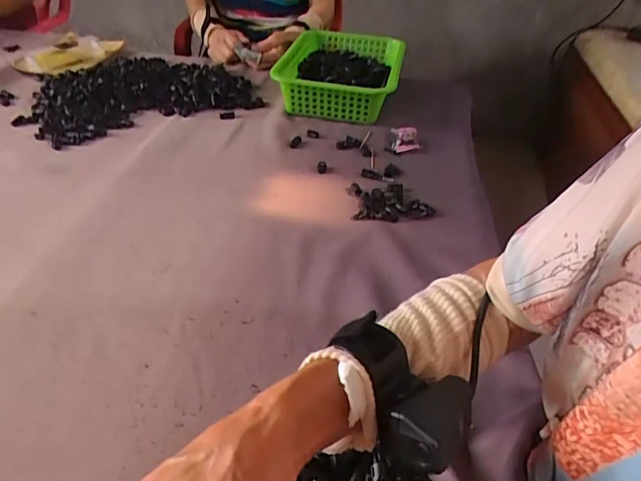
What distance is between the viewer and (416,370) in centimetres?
28.8

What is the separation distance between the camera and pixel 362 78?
87.5cm

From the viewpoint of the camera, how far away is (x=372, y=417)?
0.854 ft

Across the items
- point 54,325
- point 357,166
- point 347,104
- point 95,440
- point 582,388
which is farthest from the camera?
point 347,104

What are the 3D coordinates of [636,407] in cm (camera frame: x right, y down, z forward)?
(15.8, 8.4, 22.9)

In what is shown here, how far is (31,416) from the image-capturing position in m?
0.383

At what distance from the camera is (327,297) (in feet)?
1.682

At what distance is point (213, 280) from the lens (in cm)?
52.0

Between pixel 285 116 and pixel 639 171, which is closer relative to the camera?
pixel 639 171

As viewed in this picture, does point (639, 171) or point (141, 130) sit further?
point (141, 130)

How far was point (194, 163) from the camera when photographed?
2.305ft

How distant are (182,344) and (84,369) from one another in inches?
3.49

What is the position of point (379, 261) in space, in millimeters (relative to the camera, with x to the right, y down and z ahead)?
(71, 25, 552)

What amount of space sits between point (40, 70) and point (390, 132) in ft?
2.370

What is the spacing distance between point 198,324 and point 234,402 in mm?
96

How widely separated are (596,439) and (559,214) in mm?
132

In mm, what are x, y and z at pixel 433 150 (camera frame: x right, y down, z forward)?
(188, -150, 762)

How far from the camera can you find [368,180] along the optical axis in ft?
2.246

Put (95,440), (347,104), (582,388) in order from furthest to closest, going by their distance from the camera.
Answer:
(347,104) > (95,440) > (582,388)

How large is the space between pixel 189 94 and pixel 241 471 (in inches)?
30.85

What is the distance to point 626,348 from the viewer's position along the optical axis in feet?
0.884

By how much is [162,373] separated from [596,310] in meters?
0.356

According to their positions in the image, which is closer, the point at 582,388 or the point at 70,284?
the point at 582,388
